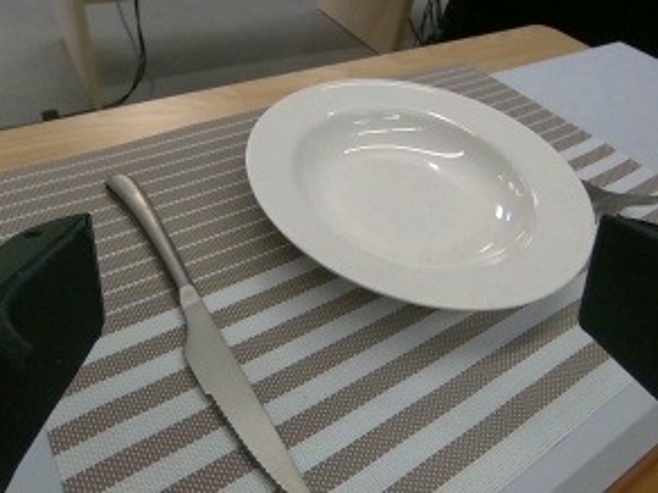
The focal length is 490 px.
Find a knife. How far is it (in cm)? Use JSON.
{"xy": [199, 341], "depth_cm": 24.1}
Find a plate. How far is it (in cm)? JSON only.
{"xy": [418, 183], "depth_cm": 34.1}
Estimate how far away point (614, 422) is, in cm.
23.5
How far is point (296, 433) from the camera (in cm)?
21.6
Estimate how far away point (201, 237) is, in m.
0.294
